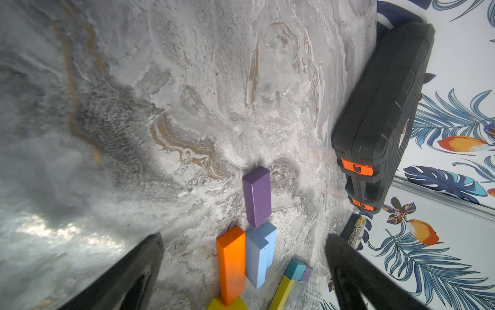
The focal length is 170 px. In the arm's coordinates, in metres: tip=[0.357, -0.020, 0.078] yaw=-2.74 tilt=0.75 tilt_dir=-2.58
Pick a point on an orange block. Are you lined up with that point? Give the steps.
Orange block: pixel (232, 265)
Going straight down, the gripper lands at: (188, 190)
Offset right in the picture ≈ 0.031 m
Offset up in the picture ≈ -0.094 m
Picture right, in the arm's axes = (cos(yaw), sin(yaw)) = (cos(-2.74), sin(-2.74)) = (-0.920, -0.391)
Picture up, in the arm's axes = (-sin(yaw), cos(yaw)) = (0.391, -0.920)
Move = offset right × picture right + offset up × picture up = 0.031 × (-0.920, -0.391) + (-0.094) × (0.391, -0.920) = (-0.065, 0.074) m
Goal = tip + move = (0.357, -0.020) + (-0.065, 0.074) = (0.292, 0.054) m
Distance to move = √((-0.065)² + 0.074²) = 0.098 m
Lined up (within 0.02 m)? 0.098 ≥ 0.02, so no
